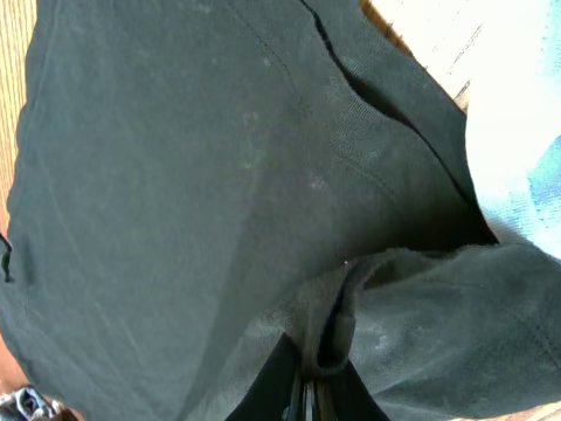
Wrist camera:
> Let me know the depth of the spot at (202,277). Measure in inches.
8.8 in
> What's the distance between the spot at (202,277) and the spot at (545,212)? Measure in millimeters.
175 mm
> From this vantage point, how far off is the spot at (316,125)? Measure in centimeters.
14.1 cm
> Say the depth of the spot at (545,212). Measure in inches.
3.9 in
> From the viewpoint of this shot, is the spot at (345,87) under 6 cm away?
no
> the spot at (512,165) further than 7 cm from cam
yes
